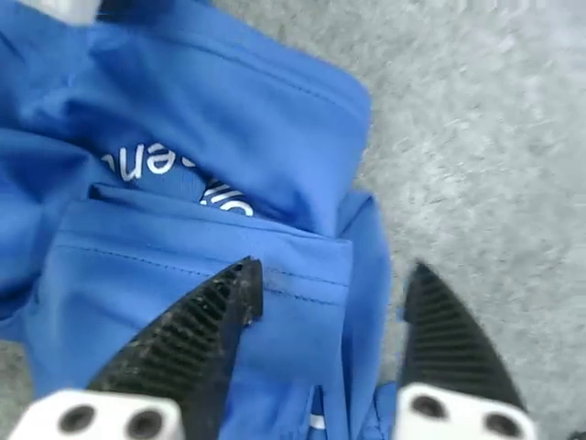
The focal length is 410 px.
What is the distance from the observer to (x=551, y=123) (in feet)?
0.58

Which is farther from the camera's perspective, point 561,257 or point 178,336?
point 561,257

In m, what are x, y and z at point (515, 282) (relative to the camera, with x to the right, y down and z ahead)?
(0.103, 0.030, 0.189)

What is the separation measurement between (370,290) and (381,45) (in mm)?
101

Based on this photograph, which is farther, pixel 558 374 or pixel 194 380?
pixel 558 374

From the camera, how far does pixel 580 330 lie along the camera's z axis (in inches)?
7.65

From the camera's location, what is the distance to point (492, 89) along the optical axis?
17.5cm

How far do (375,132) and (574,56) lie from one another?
88 millimetres

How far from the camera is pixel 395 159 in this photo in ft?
0.59

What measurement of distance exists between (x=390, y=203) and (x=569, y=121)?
0.273ft

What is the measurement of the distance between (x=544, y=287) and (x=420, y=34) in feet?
0.41

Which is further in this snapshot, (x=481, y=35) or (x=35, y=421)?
(x=481, y=35)

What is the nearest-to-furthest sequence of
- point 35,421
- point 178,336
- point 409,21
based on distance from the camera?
point 35,421, point 178,336, point 409,21

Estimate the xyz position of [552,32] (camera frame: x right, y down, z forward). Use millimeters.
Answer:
(110, -76, 172)

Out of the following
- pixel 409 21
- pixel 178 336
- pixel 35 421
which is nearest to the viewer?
pixel 35 421

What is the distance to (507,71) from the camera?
0.17 metres

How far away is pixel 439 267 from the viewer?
187mm

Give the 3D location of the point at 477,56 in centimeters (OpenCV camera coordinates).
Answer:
(7.9, -6.6, 17.3)

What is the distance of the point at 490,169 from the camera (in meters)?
0.18

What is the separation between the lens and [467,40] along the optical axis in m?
0.17

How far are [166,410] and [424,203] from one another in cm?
14.2

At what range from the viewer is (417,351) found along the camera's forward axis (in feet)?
0.30
